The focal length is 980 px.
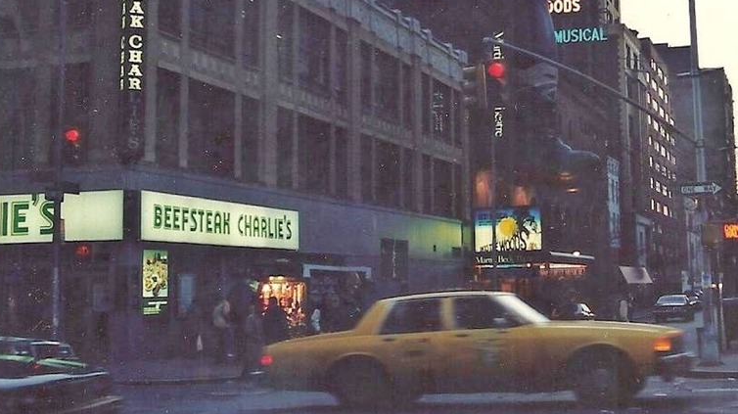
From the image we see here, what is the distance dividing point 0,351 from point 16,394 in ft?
1.70

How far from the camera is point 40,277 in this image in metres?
26.0

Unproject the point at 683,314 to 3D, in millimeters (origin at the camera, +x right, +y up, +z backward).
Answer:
(16200, -5543, -50378)

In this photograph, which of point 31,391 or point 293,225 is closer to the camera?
point 31,391

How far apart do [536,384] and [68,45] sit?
18.6 metres

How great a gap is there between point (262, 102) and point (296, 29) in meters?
3.58

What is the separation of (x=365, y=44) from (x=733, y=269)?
17.6 m

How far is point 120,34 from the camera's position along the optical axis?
2503 cm

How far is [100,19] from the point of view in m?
25.5

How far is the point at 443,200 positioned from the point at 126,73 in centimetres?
2321

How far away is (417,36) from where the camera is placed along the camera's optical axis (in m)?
43.2

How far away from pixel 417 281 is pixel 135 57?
20261 millimetres

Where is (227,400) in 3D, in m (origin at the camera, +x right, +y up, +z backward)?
(-2.13, -2.92, -14.73)

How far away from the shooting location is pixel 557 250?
62814 mm

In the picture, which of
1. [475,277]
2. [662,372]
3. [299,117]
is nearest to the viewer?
[662,372]

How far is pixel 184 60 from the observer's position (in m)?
27.4

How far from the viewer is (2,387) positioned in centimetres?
877

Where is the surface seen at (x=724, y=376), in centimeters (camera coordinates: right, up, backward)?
(615, -293, -1692)

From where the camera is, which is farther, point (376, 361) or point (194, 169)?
point (194, 169)

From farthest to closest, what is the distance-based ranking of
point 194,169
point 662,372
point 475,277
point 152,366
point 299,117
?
point 475,277 > point 299,117 > point 194,169 > point 152,366 > point 662,372

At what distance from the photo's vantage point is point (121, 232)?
24703 millimetres

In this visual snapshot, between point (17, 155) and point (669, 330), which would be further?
point (17, 155)

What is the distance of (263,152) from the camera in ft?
101
